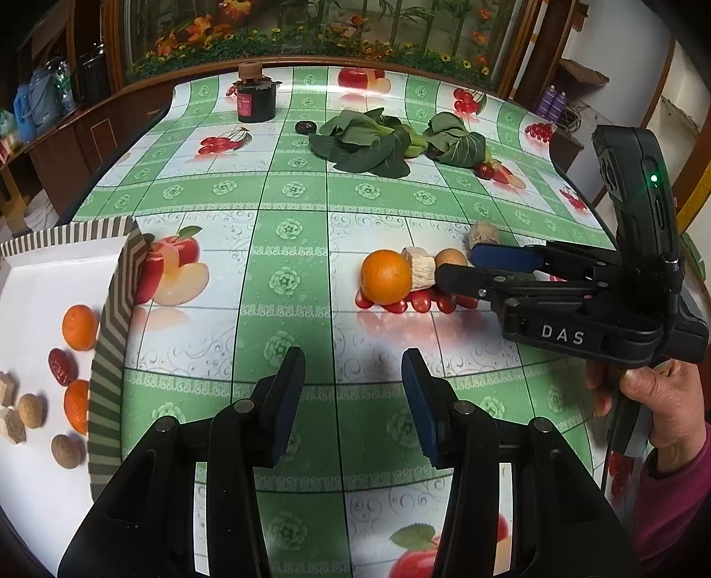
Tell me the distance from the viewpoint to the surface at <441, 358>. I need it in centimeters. Roughly 16.4 centimeters
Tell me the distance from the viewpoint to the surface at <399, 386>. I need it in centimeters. Roughly 15.0 centimeters
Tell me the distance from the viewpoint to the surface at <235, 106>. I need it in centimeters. Roughly 34.8 centimeters
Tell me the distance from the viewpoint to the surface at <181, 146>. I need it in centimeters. Roughly 26.8 centimeters
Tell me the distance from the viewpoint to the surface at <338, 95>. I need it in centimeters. Roughly 37.6 centimeters
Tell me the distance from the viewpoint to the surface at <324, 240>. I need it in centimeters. Roughly 20.3 centimeters
